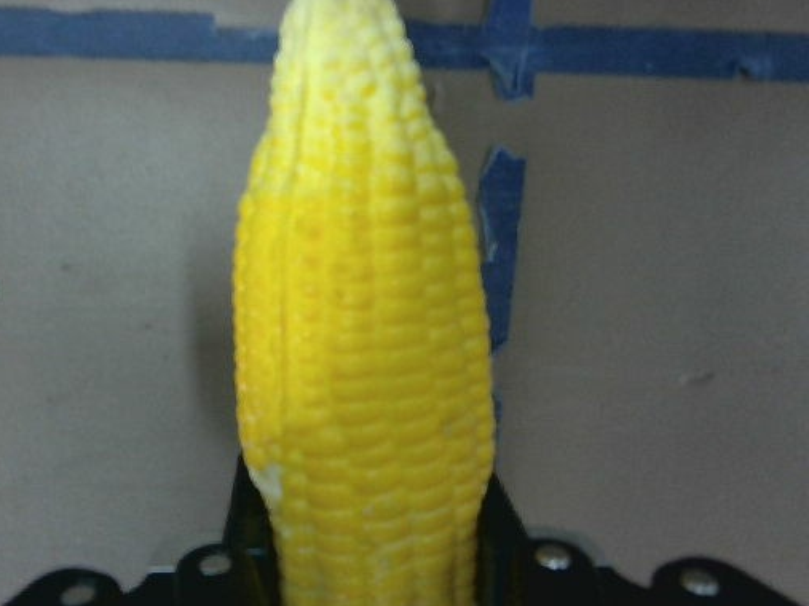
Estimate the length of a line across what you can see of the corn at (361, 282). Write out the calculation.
Real span ≈ 4.1 cm
Endpoints: (234, 289), (480, 277)
Span in the image = √((480 - 234)² + (289 - 277)²) = 246 px
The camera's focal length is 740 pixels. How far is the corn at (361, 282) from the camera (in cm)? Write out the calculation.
Depth = focal length · real span / span in the image = 740 · 4.1 / 246 = 12.3 cm
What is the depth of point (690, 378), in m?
0.185
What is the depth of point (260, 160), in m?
0.124
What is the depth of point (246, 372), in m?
0.124
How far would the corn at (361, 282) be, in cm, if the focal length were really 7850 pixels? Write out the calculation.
Depth = focal length · real span / span in the image = 7850 · 4.1 / 246 = 130.8 cm
